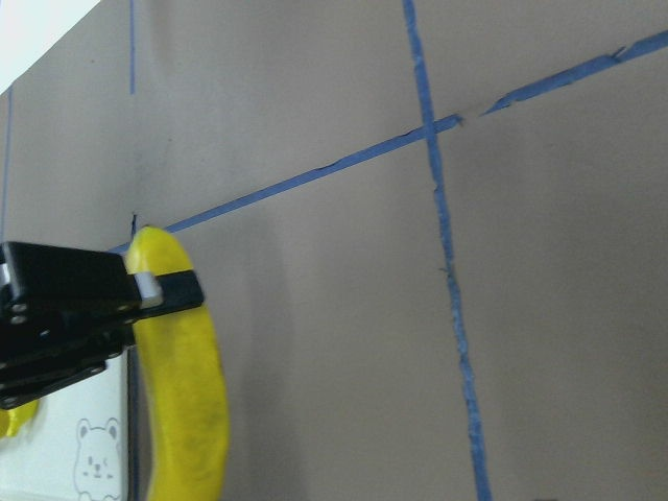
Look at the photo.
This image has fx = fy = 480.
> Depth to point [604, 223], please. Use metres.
about 0.297 metres
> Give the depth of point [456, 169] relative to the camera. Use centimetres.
about 35.8 centimetres
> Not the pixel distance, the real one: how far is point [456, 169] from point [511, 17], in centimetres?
about 11.5 centimetres
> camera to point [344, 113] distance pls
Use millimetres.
about 425 millimetres
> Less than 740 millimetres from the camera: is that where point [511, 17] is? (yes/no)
yes
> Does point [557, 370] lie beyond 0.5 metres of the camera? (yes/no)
no
